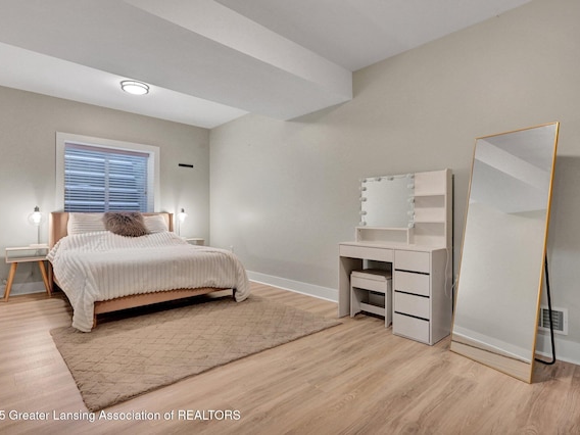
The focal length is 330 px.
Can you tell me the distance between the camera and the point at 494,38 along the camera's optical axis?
249cm

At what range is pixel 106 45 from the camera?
2468 millimetres

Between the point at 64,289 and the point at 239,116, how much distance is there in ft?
11.1

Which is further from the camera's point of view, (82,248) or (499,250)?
(82,248)

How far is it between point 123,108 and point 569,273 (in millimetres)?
5575

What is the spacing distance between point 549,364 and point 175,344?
2.62 meters

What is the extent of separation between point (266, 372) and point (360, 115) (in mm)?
2665

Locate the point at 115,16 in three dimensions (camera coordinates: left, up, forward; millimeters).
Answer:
(1111, 1286, 2135)

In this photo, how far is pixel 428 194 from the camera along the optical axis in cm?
280

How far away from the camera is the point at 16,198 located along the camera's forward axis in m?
4.23

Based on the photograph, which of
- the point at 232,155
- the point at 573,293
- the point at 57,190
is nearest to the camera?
the point at 573,293

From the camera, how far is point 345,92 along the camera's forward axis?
3.47m

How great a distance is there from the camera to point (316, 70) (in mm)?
3164

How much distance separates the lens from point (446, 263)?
267cm

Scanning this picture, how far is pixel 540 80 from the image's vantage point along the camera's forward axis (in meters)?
2.27

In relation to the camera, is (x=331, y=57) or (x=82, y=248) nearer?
(x=331, y=57)

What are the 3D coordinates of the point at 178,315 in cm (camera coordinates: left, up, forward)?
(108, -95, 321)

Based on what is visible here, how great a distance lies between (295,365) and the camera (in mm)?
2135

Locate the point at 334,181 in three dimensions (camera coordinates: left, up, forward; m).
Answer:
(-0.52, 0.42, 3.74)

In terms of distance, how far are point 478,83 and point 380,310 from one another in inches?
84.0

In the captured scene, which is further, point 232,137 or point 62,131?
point 232,137

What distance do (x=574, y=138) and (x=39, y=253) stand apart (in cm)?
559

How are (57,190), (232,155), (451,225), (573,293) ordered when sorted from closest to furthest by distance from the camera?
(573,293) < (451,225) < (57,190) < (232,155)
